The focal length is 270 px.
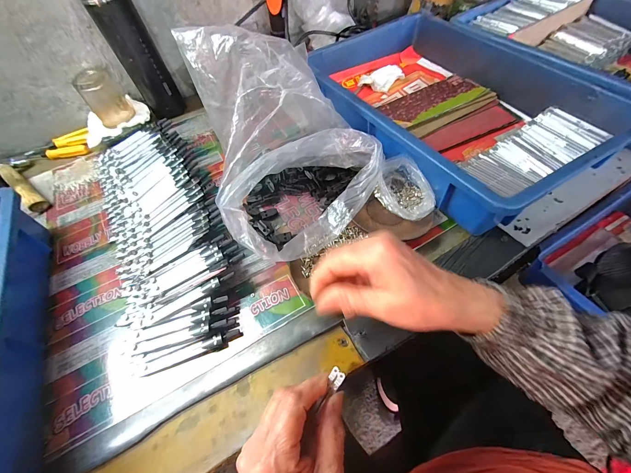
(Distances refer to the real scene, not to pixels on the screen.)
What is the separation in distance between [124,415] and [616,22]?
1021 millimetres

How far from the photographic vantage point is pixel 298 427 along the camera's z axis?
18.5cm

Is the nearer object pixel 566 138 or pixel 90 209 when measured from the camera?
pixel 566 138

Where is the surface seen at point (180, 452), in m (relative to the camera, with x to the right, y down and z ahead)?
(-0.121, 0.195, 0.246)

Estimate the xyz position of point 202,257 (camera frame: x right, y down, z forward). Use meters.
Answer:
(-0.132, 0.025, 0.318)

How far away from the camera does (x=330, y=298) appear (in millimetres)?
219

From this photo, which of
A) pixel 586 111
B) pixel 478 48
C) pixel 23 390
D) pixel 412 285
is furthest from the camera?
pixel 478 48

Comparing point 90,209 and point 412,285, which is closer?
point 412,285

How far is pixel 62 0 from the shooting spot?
40.6 centimetres

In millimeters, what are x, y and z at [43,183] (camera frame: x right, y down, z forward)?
(-463, -90, 466)

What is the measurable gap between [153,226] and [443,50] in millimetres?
599

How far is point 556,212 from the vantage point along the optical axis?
35.4cm

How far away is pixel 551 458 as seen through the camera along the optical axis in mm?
301

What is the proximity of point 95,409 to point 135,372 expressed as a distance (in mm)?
47

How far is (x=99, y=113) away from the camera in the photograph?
493 millimetres

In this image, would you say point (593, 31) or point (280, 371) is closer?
point (280, 371)

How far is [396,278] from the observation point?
0.639ft

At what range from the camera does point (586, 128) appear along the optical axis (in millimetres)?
385

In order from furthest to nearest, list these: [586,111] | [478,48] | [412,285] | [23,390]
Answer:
[478,48] > [586,111] > [23,390] > [412,285]

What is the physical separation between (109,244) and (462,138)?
553 millimetres

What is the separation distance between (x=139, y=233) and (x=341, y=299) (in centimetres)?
30.0

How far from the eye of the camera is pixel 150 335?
30.2cm

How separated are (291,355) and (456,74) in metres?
0.574
